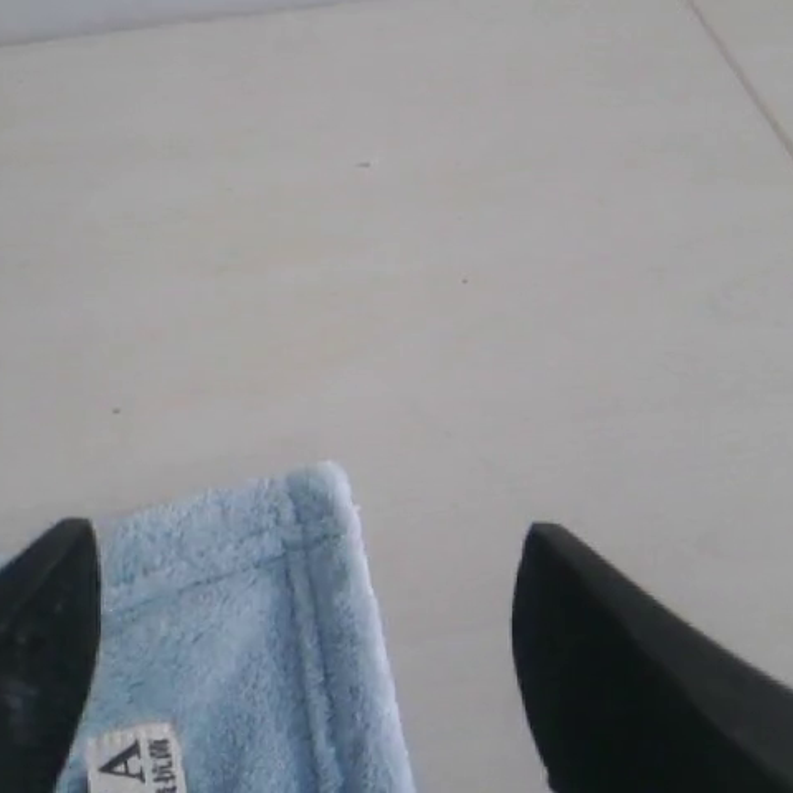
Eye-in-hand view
**If the care tag at [137, 764] were moved across to the opposite side of the gripper, which way would it go in the image, left or right? Return JSON.**
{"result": "right"}

**Does hugging the left side of the frame give more or less clearance from the towel at [237, 577] than hugging the right side? Return JSON.**
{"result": "less"}

